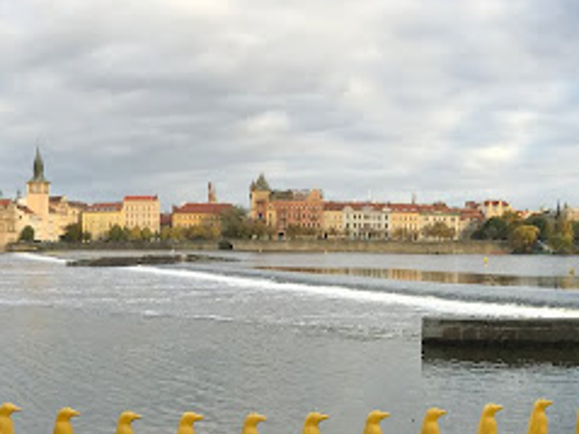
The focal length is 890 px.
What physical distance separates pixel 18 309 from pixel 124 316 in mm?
8649

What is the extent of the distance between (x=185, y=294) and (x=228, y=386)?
3772cm

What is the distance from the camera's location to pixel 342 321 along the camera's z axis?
141 feet

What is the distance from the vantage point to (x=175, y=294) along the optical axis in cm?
6270

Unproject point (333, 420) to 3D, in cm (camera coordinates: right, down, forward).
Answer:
(102, 468, 2017)

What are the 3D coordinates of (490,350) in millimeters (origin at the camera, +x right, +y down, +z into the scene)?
(7272, 4811, 31408)

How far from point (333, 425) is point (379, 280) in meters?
56.1

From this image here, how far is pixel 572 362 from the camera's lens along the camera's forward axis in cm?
2912

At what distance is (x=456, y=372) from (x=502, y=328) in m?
5.12

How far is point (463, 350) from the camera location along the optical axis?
103ft

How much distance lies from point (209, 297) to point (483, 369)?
1339 inches

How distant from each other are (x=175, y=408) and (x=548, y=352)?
49.7 feet

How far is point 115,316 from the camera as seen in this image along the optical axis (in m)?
46.9

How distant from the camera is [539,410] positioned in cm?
1085

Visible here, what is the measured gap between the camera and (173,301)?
5602 cm

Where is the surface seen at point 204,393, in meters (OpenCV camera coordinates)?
(-2.25, 4.77, 23.90)

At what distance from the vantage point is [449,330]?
31680 millimetres

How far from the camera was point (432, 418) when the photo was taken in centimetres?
1047
